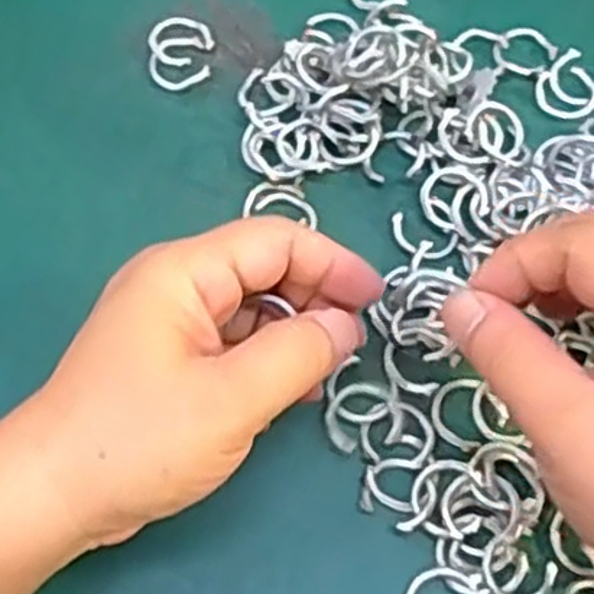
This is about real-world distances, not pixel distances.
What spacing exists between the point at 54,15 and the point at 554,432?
0.916 ft

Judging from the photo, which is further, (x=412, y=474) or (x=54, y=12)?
(x=54, y=12)

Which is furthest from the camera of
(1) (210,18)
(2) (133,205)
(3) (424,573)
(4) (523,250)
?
(1) (210,18)

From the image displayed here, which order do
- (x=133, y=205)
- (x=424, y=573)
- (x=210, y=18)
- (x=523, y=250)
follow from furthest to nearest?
1. (x=210, y=18)
2. (x=133, y=205)
3. (x=424, y=573)
4. (x=523, y=250)

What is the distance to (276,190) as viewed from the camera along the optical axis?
356 millimetres

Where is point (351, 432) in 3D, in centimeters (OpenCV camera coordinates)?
(1.9, 4.8, 32.3)

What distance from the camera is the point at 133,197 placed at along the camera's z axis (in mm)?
360

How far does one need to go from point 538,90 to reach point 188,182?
152 mm

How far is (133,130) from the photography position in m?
0.37

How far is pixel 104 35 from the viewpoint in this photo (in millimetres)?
390

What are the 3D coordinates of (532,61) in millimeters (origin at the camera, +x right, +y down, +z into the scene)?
(100, -101, 386)

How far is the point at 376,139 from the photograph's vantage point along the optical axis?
0.36m

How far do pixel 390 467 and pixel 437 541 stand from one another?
2.9cm

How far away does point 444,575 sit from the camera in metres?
0.30

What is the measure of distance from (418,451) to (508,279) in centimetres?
8.5

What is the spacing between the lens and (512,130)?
1.213ft

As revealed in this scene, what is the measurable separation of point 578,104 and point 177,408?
0.764ft

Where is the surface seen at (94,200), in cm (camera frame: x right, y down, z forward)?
(-8.0, -3.8, 36.0)

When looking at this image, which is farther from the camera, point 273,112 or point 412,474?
point 273,112

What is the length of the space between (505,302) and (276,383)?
0.227ft

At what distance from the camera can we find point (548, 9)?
402 millimetres

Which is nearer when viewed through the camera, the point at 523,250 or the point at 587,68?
the point at 523,250

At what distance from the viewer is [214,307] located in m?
0.26
